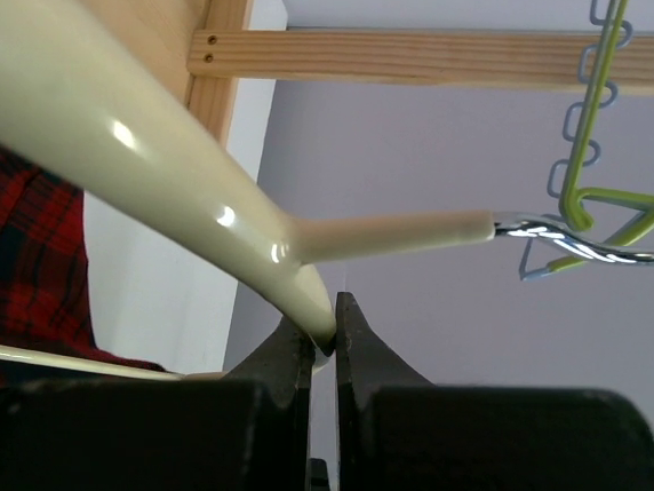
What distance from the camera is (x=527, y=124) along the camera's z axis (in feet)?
2.305

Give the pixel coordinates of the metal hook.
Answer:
[584,246]

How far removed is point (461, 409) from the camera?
3.4 centimetres

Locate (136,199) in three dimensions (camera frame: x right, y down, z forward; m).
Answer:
(-0.026, -0.006, 0.060)

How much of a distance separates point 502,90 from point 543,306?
348 mm

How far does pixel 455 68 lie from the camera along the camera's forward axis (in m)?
0.416

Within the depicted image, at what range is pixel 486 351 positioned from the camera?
0.668 m

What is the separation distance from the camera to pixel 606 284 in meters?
0.648

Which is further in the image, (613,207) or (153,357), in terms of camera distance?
(613,207)

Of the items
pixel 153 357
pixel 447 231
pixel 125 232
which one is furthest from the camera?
pixel 153 357

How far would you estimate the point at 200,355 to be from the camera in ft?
2.002

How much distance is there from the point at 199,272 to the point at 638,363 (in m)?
0.625

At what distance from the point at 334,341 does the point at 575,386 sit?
0.672m

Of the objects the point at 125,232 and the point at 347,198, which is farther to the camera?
the point at 347,198

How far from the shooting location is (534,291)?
2.186 feet

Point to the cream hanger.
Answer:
(133,132)

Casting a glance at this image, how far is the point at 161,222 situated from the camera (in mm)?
66

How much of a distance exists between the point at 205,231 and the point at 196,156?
0.042 feet

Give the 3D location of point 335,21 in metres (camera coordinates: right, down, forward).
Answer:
(0.015, -0.388, 0.772)
